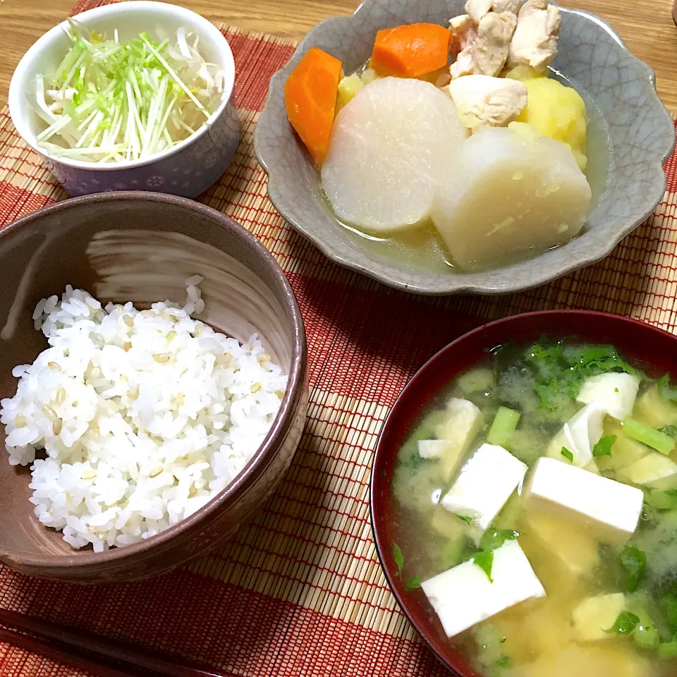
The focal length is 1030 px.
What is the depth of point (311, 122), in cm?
40.5
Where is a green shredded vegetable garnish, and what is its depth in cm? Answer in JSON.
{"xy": [125, 96], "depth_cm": 42.8}
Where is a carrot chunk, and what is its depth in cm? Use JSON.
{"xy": [314, 99], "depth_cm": 40.4}
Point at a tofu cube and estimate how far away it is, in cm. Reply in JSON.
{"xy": [479, 593], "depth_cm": 32.7}
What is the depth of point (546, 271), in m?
0.366
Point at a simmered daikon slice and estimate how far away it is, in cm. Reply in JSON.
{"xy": [391, 154], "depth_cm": 40.2}
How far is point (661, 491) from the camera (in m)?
0.338
